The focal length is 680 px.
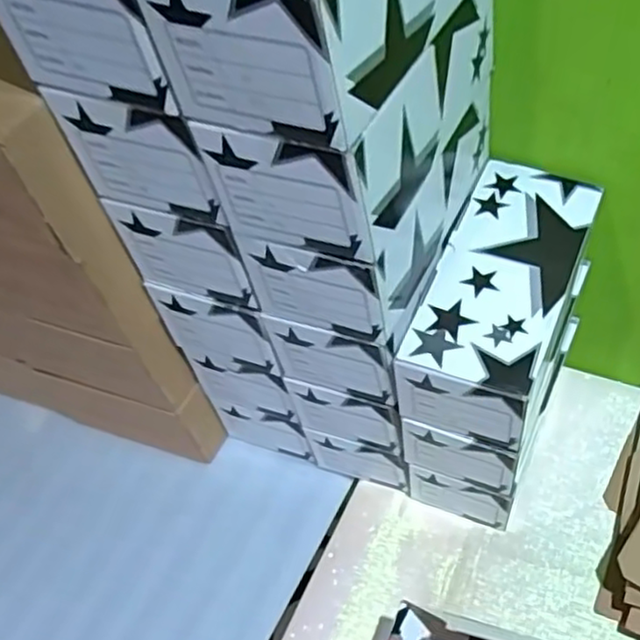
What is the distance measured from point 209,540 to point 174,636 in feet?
0.377

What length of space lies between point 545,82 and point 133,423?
0.587 m

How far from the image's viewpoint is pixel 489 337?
0.589 m

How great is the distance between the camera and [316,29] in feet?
1.317

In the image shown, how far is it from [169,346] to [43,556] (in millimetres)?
311

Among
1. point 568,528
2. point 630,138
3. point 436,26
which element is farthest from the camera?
point 568,528

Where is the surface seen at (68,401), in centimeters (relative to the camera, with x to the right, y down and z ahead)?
(-30.2, 11.1, 90.8)

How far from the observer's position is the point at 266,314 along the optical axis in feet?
2.101

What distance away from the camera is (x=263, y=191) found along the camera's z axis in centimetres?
52.1

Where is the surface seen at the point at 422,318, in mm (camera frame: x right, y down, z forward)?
(92, 2, 611)

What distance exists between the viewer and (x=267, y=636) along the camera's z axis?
0.717 m

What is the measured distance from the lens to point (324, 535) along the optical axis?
79.0 cm

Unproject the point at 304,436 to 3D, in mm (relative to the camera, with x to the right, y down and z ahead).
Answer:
(-16, 139, 793)

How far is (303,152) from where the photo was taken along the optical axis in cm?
47.8

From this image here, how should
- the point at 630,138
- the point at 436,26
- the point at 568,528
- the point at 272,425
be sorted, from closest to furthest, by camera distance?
the point at 436,26
the point at 630,138
the point at 568,528
the point at 272,425

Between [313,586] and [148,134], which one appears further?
[313,586]

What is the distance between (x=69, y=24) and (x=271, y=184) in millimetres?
146

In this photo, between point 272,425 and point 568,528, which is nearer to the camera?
point 568,528

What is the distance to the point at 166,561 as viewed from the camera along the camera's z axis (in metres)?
0.798

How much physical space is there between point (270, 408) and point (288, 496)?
0.122 meters

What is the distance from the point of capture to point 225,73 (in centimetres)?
46.0

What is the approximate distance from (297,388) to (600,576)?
0.399 metres

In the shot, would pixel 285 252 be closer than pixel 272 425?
Yes
